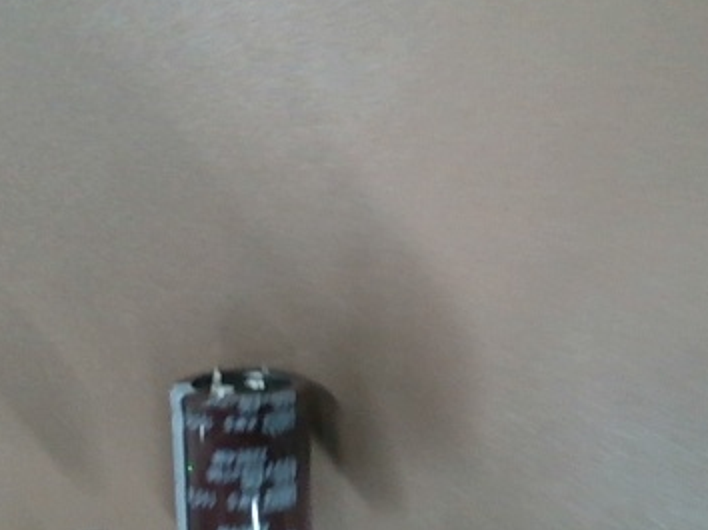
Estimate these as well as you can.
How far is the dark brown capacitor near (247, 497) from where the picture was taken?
Around 14.9 centimetres.
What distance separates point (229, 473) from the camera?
I'd estimate 14.8 centimetres.
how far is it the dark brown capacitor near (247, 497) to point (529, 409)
6.7 centimetres or so.
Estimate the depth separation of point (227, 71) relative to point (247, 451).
Approximately 2.3 centimetres.
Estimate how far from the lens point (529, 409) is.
Looks like 17.5 centimetres.
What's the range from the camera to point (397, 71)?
17.0 centimetres or so.
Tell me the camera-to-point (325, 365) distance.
17.7 centimetres from the camera.
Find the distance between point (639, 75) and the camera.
Looks like 16.7 centimetres.
